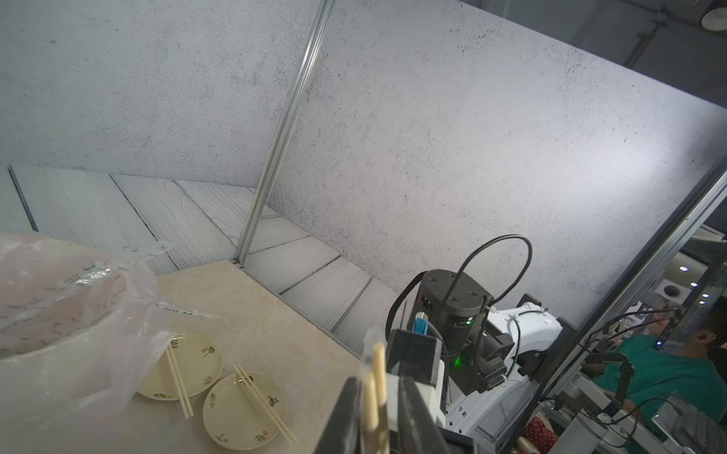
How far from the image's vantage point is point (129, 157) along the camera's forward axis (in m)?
0.51

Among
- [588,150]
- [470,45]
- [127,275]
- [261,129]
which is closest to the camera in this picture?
[127,275]

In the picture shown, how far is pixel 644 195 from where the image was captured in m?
0.57

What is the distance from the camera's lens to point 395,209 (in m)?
0.75

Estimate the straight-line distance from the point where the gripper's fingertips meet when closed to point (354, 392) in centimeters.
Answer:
1.5

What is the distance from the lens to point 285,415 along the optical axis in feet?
1.67

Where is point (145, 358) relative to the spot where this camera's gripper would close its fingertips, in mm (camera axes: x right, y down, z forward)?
(-278, 84, 213)

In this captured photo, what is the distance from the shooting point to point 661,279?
555 millimetres

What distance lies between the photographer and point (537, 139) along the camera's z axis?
2.022 ft

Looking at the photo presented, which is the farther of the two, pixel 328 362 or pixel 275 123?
pixel 275 123

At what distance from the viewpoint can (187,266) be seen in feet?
2.45

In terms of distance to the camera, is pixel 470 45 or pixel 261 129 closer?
pixel 470 45

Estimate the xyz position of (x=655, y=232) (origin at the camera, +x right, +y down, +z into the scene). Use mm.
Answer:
(639, -21, 572)

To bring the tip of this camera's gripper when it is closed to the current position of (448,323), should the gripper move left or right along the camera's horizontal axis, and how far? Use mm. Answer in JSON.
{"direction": "right", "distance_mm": 63}

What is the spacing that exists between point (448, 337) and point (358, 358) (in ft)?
2.12

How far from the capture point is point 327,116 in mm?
767

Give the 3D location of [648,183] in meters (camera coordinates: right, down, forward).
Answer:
(0.614, -0.122, 0.564)

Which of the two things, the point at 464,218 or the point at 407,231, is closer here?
the point at 464,218

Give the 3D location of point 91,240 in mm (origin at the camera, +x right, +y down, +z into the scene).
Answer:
(-570, -2, 514)

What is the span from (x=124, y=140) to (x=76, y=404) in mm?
456

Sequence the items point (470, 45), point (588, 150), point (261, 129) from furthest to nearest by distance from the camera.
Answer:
point (261, 129)
point (470, 45)
point (588, 150)

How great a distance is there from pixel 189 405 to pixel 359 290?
476mm

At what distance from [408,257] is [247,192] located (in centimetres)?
54.6

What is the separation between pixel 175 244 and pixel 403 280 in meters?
0.64

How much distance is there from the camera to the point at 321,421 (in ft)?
1.80

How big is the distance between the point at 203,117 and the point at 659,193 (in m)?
1.04

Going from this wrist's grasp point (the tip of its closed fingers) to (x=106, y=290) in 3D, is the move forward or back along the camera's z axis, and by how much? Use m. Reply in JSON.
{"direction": "forward", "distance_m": 0.193}
